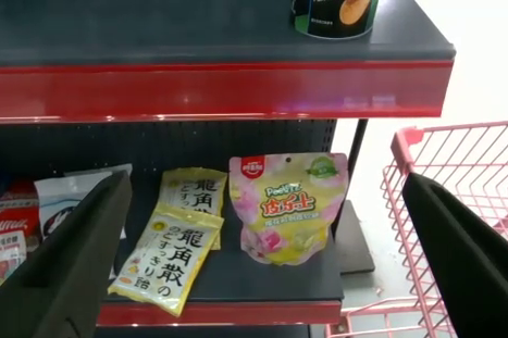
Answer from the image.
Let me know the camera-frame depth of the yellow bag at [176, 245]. About 61.4 centimeters from the camera.
